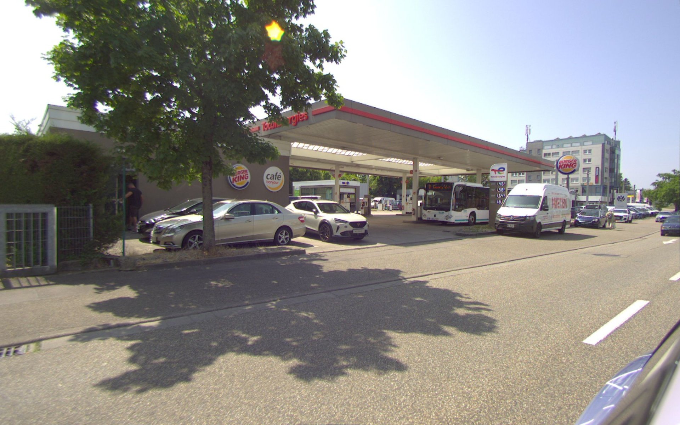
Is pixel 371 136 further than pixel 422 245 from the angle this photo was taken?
Yes

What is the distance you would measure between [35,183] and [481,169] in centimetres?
3417

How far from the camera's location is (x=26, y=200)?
684cm

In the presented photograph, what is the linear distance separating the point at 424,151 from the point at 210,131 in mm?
19887

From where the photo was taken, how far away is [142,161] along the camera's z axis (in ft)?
24.3

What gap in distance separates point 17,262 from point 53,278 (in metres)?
1.10

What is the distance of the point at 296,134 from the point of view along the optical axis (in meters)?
19.1

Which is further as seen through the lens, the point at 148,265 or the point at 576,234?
the point at 576,234

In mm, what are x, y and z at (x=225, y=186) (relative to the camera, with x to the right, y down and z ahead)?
(-5353, -1049, 17071)

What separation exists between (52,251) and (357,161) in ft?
90.7

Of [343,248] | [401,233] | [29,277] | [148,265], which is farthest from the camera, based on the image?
[401,233]

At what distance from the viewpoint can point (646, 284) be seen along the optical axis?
7.01 meters

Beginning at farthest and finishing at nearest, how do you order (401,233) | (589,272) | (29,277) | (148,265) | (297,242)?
(401,233) → (297,242) → (589,272) → (148,265) → (29,277)

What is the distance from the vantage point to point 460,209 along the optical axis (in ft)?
77.3

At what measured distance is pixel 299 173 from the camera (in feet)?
251

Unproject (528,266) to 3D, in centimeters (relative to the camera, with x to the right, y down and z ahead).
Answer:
(507, 148, 923)

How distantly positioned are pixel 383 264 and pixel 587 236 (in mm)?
15438

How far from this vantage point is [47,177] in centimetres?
683

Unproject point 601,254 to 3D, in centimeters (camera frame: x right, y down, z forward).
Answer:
(888, 149, 1173)

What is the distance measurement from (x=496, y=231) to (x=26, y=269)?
1885cm

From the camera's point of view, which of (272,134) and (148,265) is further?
(272,134)

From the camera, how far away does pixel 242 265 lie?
8072 mm

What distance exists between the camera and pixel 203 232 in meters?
8.78
